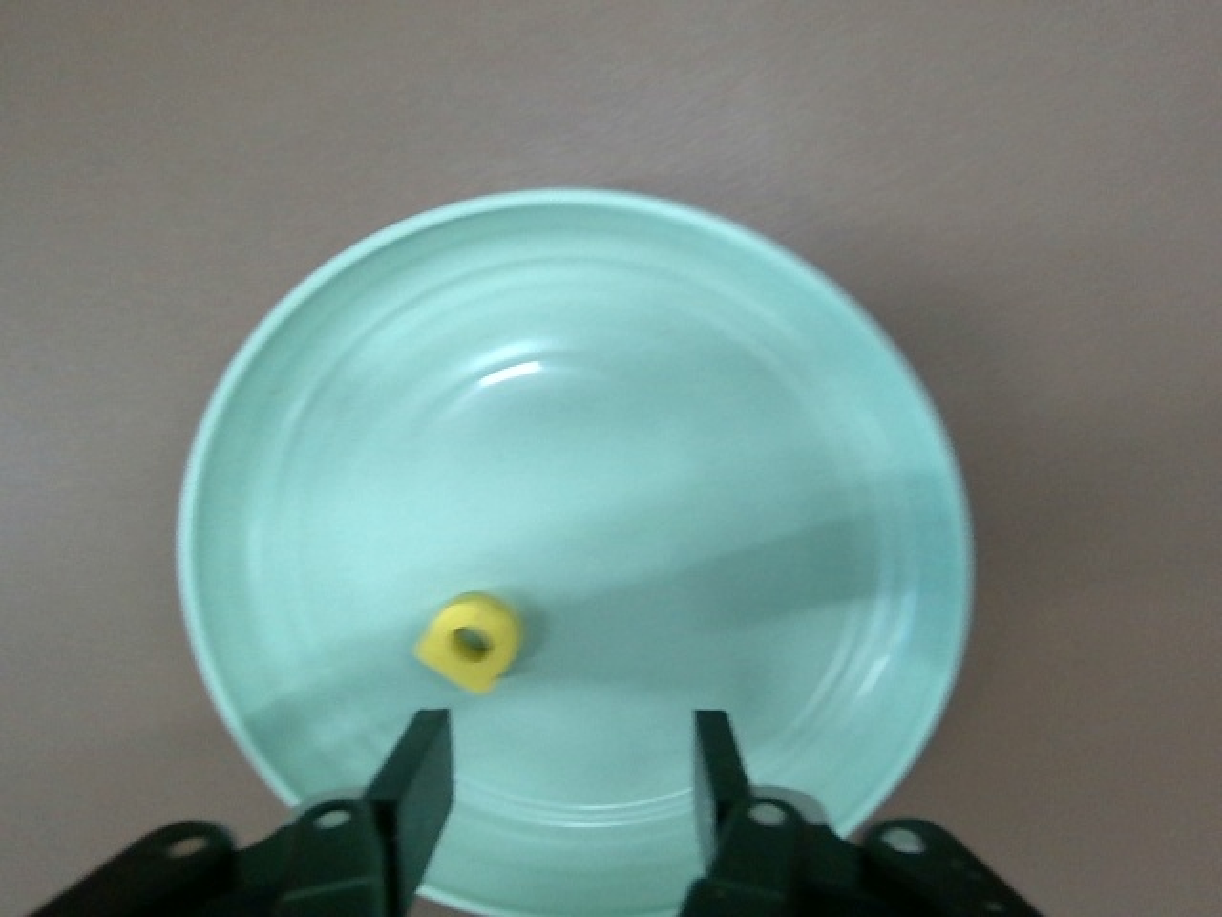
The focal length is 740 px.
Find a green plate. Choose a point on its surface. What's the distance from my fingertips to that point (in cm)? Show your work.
Where the fingertips would meet: at (570, 746), depth ≈ 16.4 cm
Green plate: at (573, 383), depth ≈ 19.4 cm
Forward = object depth − fingertip depth = 19.4 − 16.4 = 3.0 cm
Right of the fingertips ≈ -0.1 cm
Down from the fingertips ≈ -8.4 cm
Straight-line distance = √(forward² + right² + down²) = √(3.0² + (-0.1)² + (-8.4)²) = 8.9 cm
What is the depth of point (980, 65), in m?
0.177
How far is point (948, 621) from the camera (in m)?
0.186
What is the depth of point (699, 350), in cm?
18.8
